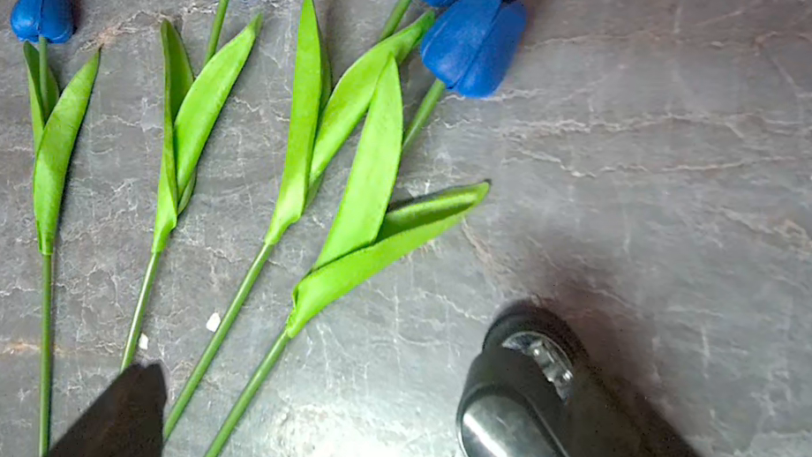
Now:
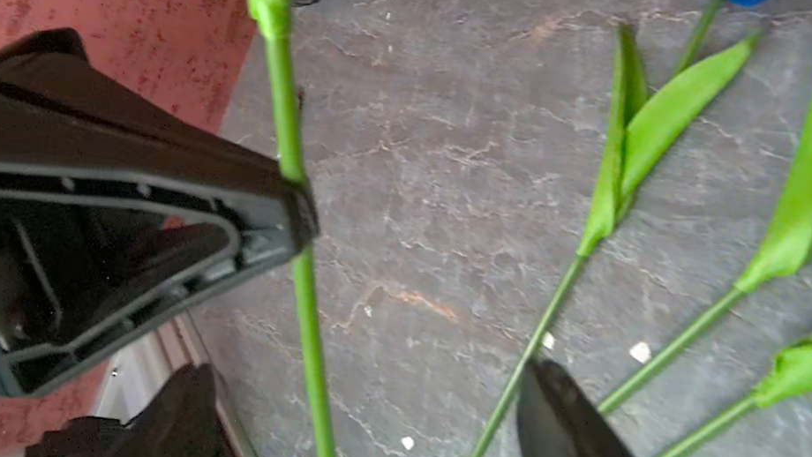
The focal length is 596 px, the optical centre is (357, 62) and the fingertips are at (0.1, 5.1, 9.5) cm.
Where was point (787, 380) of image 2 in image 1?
[303, 307]
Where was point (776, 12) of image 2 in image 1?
out of view
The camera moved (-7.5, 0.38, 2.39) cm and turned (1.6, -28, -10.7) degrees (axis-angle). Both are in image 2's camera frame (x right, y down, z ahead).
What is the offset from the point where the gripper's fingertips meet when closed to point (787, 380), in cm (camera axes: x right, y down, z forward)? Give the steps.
In image 1: (303, 307)
Lens distortion: small
Corrected for the turn = (303, 307) rotated by (-1.6, 28, 10.7) degrees = (555, 356)
Shift in x = 555 - 787 = -232 px
Pixels from centre = 555 - 357 = 198 px
Depth = (focal length * move right - pixels from centre * move ahead) / shift = (596 * (-7.5) - 198 * 2.39) / (-232) = (-4470 - 473.22) / (-232) = -4943.22 / (-232) = 21.3 cm
Right of the camera ≈ 15.4 cm
Down from the camera ≈ 10.7 cm
From the fingertips = (right, down, depth) - fingertips = (15.4, 10.7, 21.3) - (0.1, 5.1, 9.5) = (15.3, 5.6, 11.8) cm
Between the fingers? no
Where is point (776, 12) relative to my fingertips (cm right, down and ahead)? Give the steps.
In image 1: out of view, so can't triangulate
Depth by eye ≈ 26.2 cm
Right of the camera ≈ 18.5 cm
Down from the camera ≈ -2.0 cm
From the fingertips = (right, down, depth) - fingertips = (18.5, -2.0, 26.2) - (0.1, 5.1, 9.5) = (18.4, -7.1, 16.7) cm
Between the fingers? no
